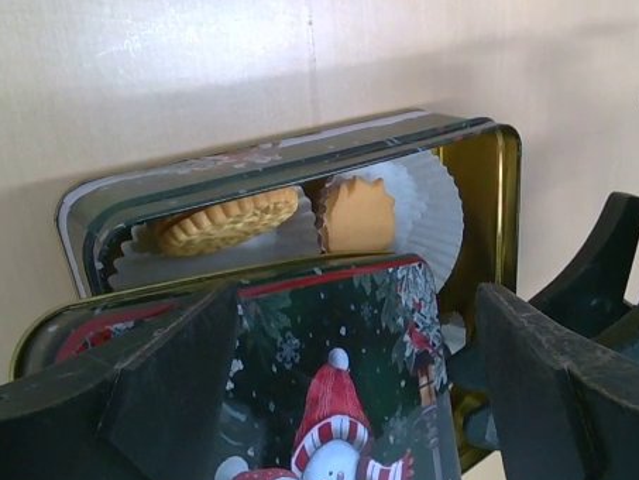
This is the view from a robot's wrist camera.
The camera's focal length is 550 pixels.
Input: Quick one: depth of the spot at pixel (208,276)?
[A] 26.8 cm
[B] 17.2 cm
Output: [B] 17.2 cm
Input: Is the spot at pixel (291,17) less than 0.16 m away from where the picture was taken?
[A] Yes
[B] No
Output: [B] No
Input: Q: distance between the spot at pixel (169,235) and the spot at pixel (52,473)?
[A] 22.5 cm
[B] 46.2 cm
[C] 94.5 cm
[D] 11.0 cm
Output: [D] 11.0 cm
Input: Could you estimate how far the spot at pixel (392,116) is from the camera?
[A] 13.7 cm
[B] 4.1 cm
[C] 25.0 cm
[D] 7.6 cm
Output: [C] 25.0 cm
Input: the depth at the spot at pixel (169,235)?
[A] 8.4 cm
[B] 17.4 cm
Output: [B] 17.4 cm
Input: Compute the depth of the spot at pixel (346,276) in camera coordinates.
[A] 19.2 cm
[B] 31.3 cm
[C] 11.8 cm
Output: [A] 19.2 cm
